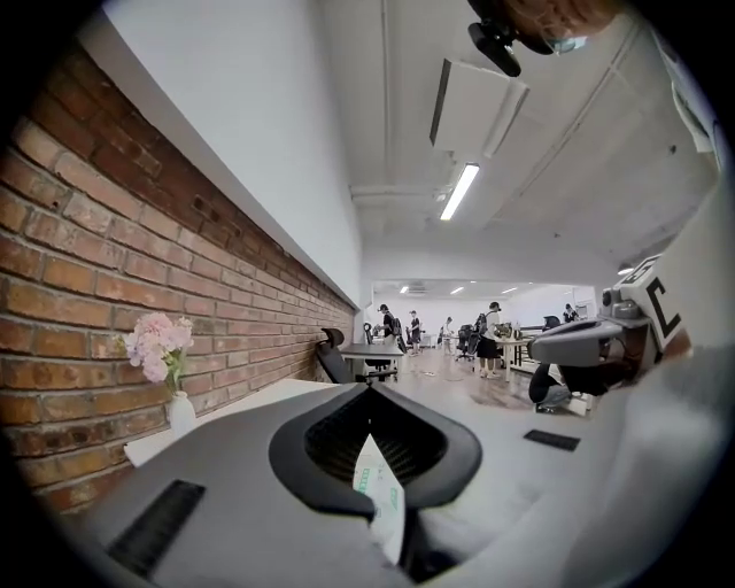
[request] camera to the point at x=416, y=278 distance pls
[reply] approximately 12.0 ft
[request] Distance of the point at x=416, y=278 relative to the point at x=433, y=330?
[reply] approximately 5.7 ft
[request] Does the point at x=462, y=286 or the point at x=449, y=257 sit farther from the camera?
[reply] the point at x=462, y=286
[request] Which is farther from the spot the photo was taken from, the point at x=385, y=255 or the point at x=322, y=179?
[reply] the point at x=385, y=255
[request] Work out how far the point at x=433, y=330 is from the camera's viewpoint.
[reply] approximately 14.8 ft
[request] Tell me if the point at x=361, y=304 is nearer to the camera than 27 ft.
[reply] yes
